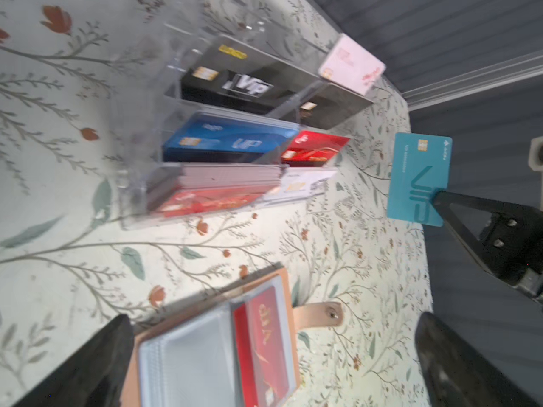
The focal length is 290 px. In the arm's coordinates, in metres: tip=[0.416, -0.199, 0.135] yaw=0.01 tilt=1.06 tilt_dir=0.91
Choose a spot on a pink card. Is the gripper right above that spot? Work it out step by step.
Pink card: at (353, 67)
Spot straight below the gripper: (116, 299)
Error right in the image ≈ 0.120 m
Error up in the image ≈ 0.161 m
Image right, in the arm's axes = (cos(yaw), sin(yaw)) = (cos(0.01), sin(0.01)) = (1.000, 0.010)
Image up, in the arm's axes = (-sin(yaw), cos(yaw)) = (-0.010, 1.000)
Move = error right × image right + error up × image up = 0.120 × (1.000, 0.010) + 0.161 × (-0.010, 1.000) = (0.118, 0.162) m
Goal = tip + move = (0.416, -0.199) + (0.118, 0.162) = (0.534, -0.037) m
Distance to move = √(0.118² + 0.162²) = 0.200 m
Lined up (within 0.02 m)? 0.200 ≥ 0.02, so no
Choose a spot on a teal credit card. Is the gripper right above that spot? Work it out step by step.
Teal credit card: at (420, 170)
Spot straight below the gripper: (116, 299)
Error right in the image ≈ 0.236 m
Error up in the image ≈ 0.102 m
Image right, in the arm's axes = (cos(yaw), sin(yaw)) = (cos(0.01), sin(0.01)) = (1.000, 0.010)
Image up, in the arm's axes = (-sin(yaw), cos(yaw)) = (-0.010, 1.000)
Move = error right × image right + error up × image up = 0.236 × (1.000, 0.010) + 0.102 × (-0.010, 1.000) = (0.235, 0.104) m
Goal = tip + move = (0.416, -0.199) + (0.235, 0.104) = (0.651, -0.095) m
Distance to move = √(0.235² + 0.104²) = 0.257 m
Lined up (within 0.02 m)? 0.257 ≥ 0.02, so no
